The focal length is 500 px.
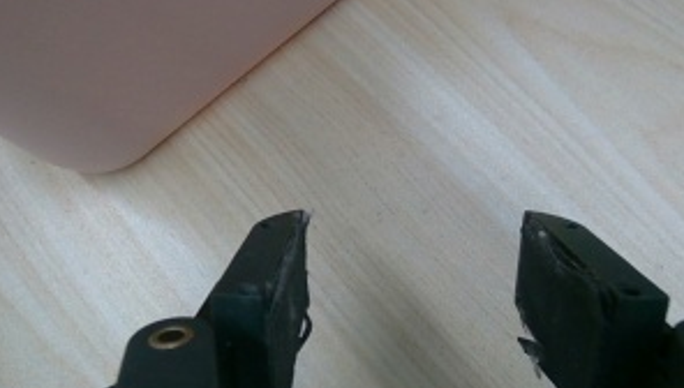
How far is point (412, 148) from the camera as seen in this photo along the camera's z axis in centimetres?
15.0

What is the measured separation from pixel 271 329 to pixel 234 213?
0.260 feet

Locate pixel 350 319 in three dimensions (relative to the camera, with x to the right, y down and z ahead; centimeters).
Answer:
(0.2, 3.4, 13.4)

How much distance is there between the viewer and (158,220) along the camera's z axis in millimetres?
150

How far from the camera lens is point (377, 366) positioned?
0.424 feet

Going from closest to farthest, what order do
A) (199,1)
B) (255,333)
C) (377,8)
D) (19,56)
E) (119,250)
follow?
(255,333), (19,56), (199,1), (119,250), (377,8)

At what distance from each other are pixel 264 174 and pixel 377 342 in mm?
59

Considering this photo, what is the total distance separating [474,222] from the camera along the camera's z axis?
0.460ft

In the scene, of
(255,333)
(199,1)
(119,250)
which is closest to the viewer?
(255,333)

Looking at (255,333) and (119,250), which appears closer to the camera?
(255,333)

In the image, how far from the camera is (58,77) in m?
0.115

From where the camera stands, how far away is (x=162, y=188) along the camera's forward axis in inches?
6.03

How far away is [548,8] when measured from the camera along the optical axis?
163 millimetres

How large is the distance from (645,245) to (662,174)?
23 mm

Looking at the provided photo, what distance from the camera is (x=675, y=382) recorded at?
62 mm

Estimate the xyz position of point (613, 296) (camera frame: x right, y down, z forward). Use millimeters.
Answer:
(38, 15, 68)

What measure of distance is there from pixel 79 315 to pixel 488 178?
122mm

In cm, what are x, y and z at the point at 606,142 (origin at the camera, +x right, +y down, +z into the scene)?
(7.8, -1.5, 14.5)

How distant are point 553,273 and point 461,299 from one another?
5.2 centimetres

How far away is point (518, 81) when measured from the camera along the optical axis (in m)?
0.154

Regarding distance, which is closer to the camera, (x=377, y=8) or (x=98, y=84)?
(x=98, y=84)

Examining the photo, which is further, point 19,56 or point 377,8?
point 377,8
